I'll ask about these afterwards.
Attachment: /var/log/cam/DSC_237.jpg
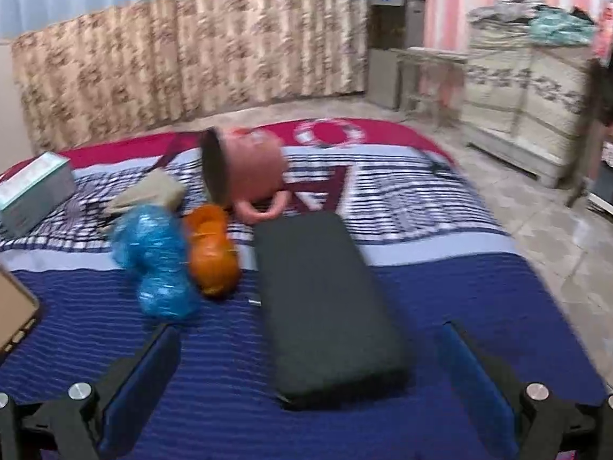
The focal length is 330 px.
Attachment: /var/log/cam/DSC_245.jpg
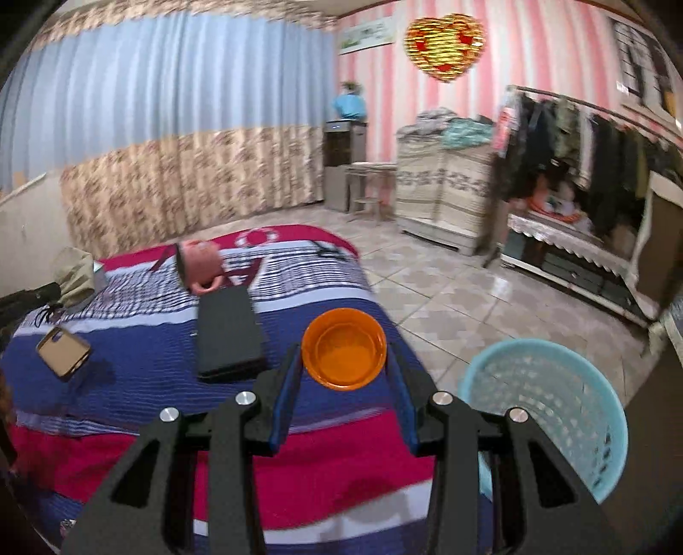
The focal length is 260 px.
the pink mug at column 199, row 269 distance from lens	36 cm.
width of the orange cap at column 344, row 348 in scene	4 cm.
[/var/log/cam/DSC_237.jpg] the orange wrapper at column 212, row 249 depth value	22 cm.
